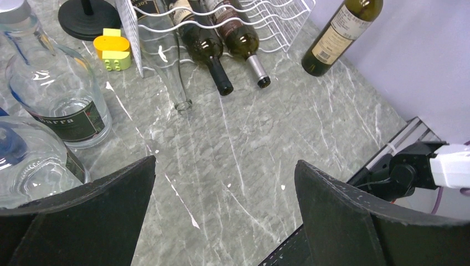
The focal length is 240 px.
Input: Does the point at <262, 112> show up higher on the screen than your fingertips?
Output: Yes.
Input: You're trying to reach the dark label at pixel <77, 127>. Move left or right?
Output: Should be left.
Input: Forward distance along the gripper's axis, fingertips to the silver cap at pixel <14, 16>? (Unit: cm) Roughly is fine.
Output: 13 cm in the pointing direction.
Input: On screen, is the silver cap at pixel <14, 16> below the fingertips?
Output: No.
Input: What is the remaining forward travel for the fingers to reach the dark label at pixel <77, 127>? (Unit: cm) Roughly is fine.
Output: 13 cm from the fingertips.
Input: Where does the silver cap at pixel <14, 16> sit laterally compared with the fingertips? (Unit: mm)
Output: About 188 mm left.
